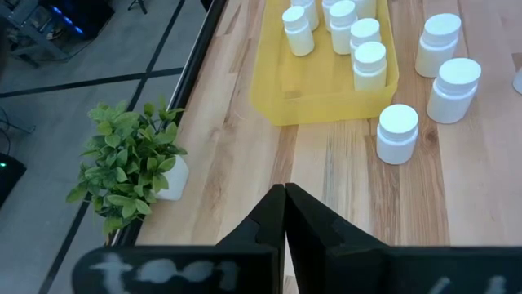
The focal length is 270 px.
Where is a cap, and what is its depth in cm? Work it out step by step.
Pixel: (343, 12)
Edge pixels: (329, 13), (356, 13)
Span in pixels = 356 - 329 = 27 px
Real span ~ 3.5 cm
Depth = focal length * real span / span in pixels = 270 * 3.5 / 27 = 35.0 cm
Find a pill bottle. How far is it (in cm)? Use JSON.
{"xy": [397, 127], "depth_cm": 26.1}
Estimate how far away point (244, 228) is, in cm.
6.7
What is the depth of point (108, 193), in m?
0.310
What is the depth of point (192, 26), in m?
2.282
